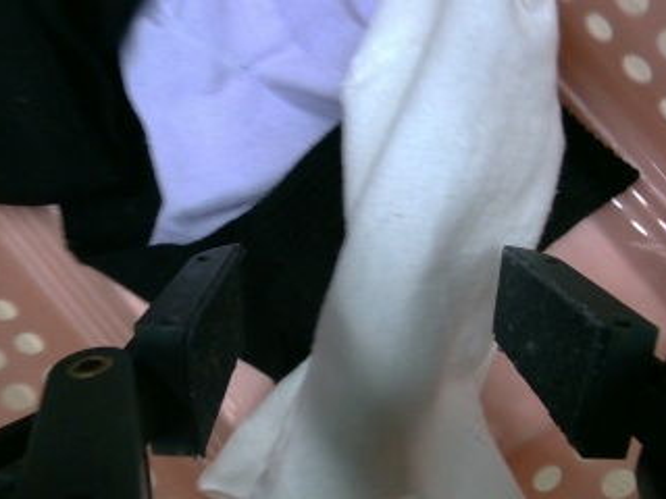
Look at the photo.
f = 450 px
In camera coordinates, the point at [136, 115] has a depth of 14.5 centimeters.
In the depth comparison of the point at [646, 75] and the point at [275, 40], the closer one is the point at [646, 75].
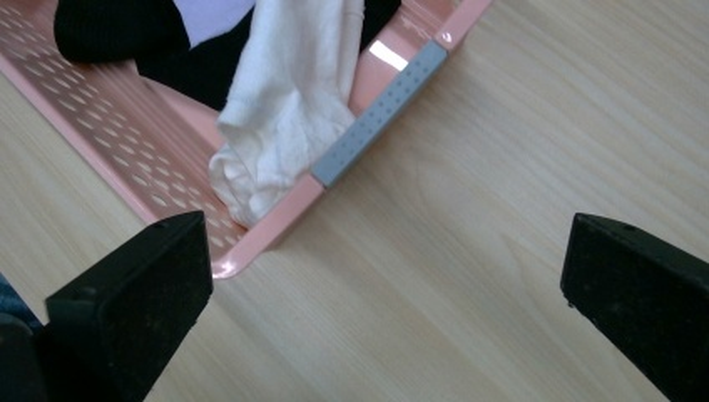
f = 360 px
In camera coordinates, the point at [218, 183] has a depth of 22.9 centimeters.
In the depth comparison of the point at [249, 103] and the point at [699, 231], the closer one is the point at [249, 103].
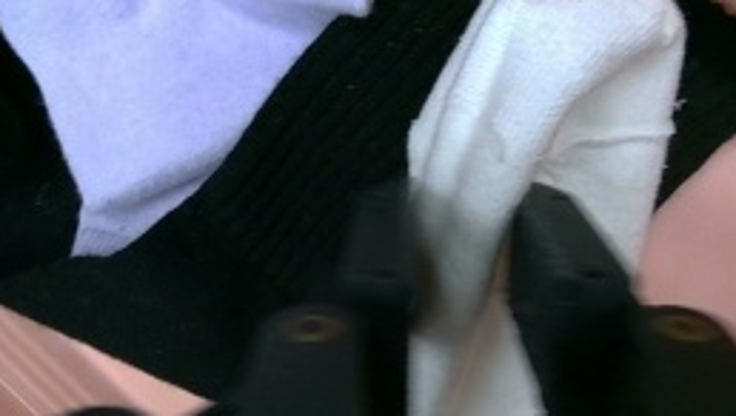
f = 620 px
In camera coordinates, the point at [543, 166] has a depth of 8.9 centimeters.
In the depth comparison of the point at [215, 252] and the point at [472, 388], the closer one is the point at [472, 388].
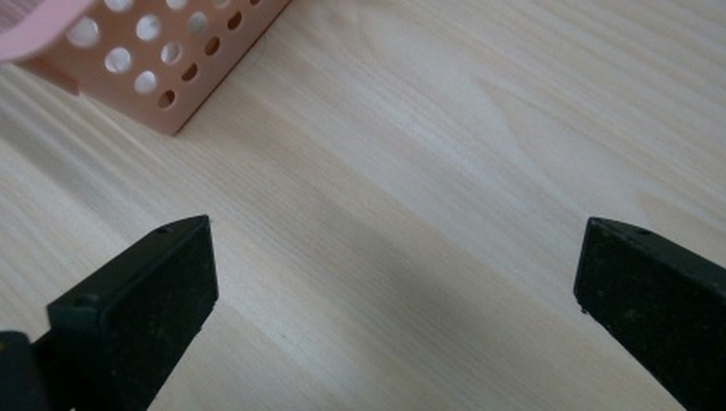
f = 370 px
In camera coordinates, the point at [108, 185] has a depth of 17.4 centimeters.
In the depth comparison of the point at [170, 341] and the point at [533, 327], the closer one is the point at [170, 341].
